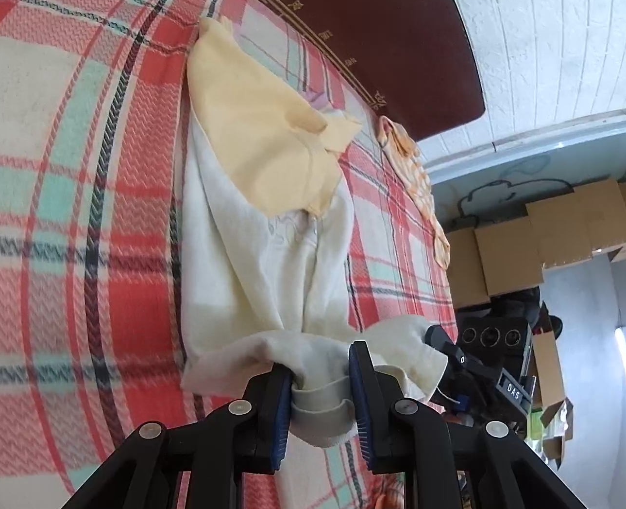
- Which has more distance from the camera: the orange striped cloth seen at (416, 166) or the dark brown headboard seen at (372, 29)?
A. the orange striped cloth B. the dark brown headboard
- A. the orange striped cloth
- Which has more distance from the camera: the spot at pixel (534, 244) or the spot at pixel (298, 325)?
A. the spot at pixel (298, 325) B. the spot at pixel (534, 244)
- B. the spot at pixel (534, 244)
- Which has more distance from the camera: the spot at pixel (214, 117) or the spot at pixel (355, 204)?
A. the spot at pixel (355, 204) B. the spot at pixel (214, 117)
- A. the spot at pixel (355, 204)
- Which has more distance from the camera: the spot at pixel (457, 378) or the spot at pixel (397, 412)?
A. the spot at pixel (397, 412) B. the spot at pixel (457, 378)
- B. the spot at pixel (457, 378)
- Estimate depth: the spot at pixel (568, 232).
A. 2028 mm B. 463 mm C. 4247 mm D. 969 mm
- D. 969 mm
